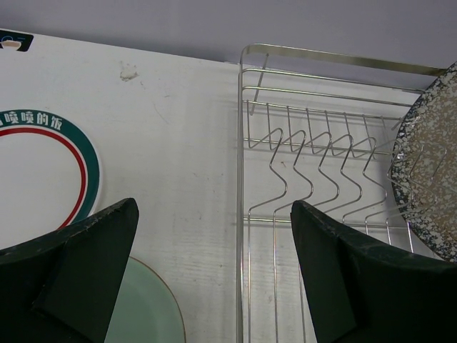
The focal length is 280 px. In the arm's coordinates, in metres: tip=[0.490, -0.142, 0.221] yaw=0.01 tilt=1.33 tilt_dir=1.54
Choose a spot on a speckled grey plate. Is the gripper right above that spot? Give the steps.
Speckled grey plate: at (424, 168)
Going straight down, the gripper lands at: (191, 260)
Error right in the image ≈ 0.287 m
Error up in the image ≈ 0.111 m
Image right, in the arm's axes = (cos(yaw), sin(yaw)) = (cos(0.01), sin(0.01)) = (1.000, 0.010)
Image up, in the arm's axes = (-sin(yaw), cos(yaw)) = (-0.010, 1.000)
Move = error right * image right + error up * image up = 0.287 * (1.000, 0.010) + 0.111 * (-0.010, 1.000) = (0.286, 0.114) m
Goal = tip + move = (0.490, -0.142) + (0.286, 0.114) = (0.776, -0.028) m
Length of the move = sqrt(0.286^2 + 0.114^2) = 0.308 m
Lined up (within 0.02 m)? 0.308 >= 0.02, so no
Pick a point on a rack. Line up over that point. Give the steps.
Rack: at (318, 144)
Going straight down, the gripper lands at: (191, 260)
Error right in the image ≈ 0.178 m
Error up in the image ≈ 0.170 m
Image right, in the arm's axes = (cos(yaw), sin(yaw)) = (cos(0.01), sin(0.01)) = (1.000, 0.010)
Image up, in the arm's axes = (-sin(yaw), cos(yaw)) = (-0.010, 1.000)
Move = error right * image right + error up * image up = 0.178 * (1.000, 0.010) + 0.170 * (-0.010, 1.000) = (0.176, 0.172) m
Goal = tip + move = (0.490, -0.142) + (0.176, 0.172) = (0.666, 0.030) m
Length of the move = sqrt(0.176^2 + 0.172^2) = 0.246 m
Lined up before moving (within 0.02 m)? 0.246 >= 0.02, so no
